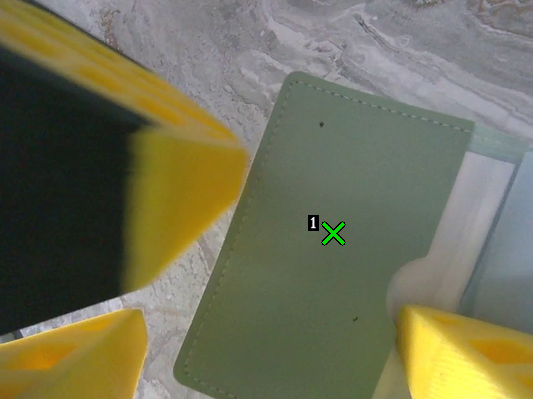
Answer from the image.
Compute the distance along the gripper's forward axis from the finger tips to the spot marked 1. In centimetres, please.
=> 1.8 cm.
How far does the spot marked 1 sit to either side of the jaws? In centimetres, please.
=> Right by 2.0 cm.
